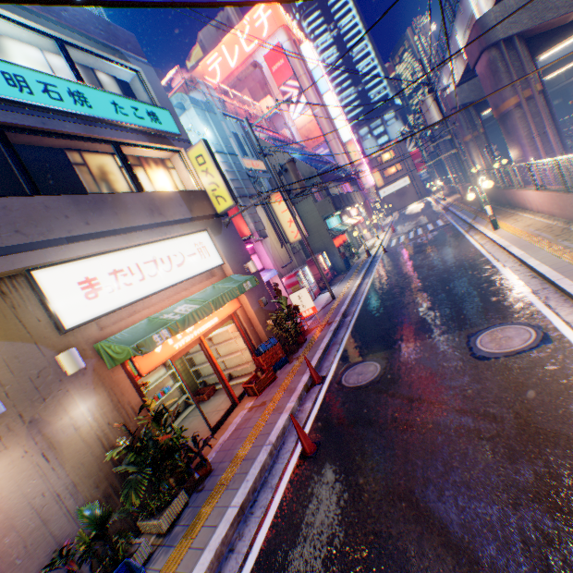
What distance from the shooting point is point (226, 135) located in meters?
16.9

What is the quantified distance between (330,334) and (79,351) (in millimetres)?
7621

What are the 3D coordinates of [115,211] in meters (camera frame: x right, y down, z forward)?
(-4.28, -1.88, 7.35)

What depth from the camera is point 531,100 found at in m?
15.1

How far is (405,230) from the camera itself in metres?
28.6

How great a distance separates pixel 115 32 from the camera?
32.2ft

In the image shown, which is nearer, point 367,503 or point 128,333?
point 367,503

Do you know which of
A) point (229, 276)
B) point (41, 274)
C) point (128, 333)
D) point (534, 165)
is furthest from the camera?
point (534, 165)

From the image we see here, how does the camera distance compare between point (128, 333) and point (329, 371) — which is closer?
point (128, 333)

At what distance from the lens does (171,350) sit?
753cm

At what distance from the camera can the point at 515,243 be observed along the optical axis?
34.4 ft

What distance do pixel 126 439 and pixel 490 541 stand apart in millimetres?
5815

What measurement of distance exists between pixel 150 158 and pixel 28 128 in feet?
12.5

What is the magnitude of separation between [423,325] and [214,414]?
6.76m

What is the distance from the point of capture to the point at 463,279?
10.3 m

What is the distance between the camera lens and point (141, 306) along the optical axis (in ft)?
25.0

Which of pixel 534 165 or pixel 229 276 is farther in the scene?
pixel 534 165

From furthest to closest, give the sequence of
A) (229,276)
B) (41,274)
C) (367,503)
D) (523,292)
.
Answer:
(229,276), (523,292), (41,274), (367,503)

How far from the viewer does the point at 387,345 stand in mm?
8413

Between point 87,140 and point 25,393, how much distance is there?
6.18 metres

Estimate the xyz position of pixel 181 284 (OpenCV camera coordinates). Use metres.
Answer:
(-3.21, -0.07, 9.01)

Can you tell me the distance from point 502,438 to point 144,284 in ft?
25.2

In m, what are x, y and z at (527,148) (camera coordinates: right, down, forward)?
(12.83, -7.37, 15.77)
